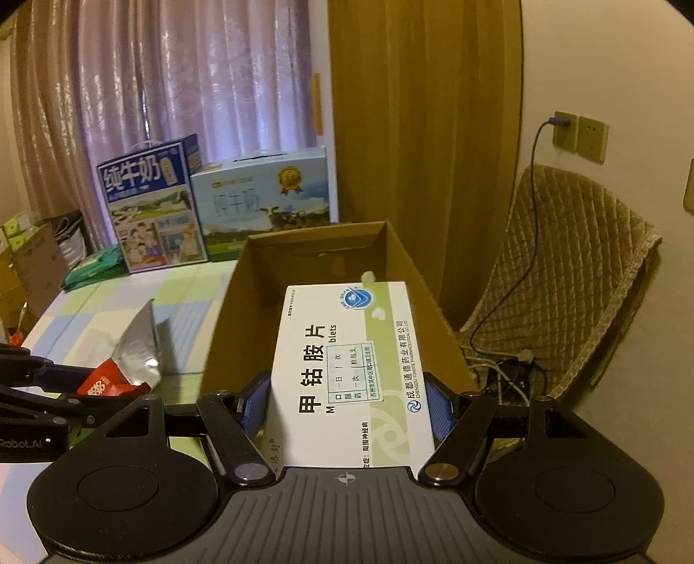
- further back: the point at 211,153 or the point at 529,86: The point at 211,153
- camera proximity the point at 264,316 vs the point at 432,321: The point at 432,321
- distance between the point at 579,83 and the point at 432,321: 66.0 centimetres
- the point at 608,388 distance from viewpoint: 52.3 centimetres
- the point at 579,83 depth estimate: 44.8 centimetres
